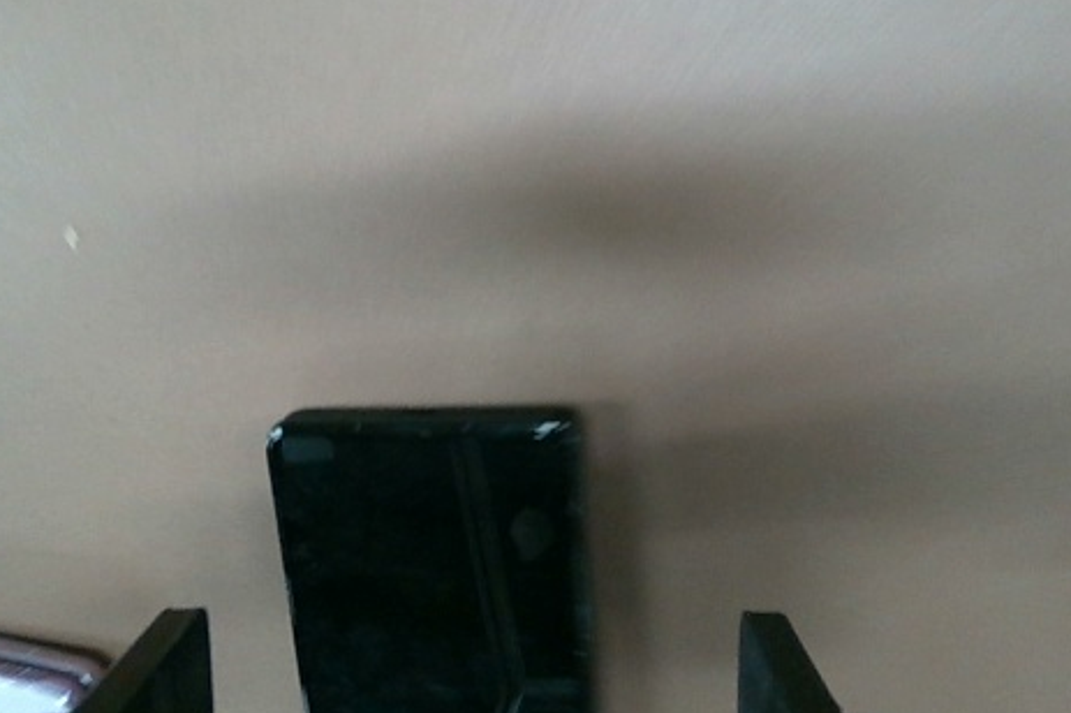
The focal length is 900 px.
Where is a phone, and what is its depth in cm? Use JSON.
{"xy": [429, 524], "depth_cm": 19.7}
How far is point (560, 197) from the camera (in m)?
0.188
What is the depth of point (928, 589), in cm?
19.5
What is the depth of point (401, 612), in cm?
20.4
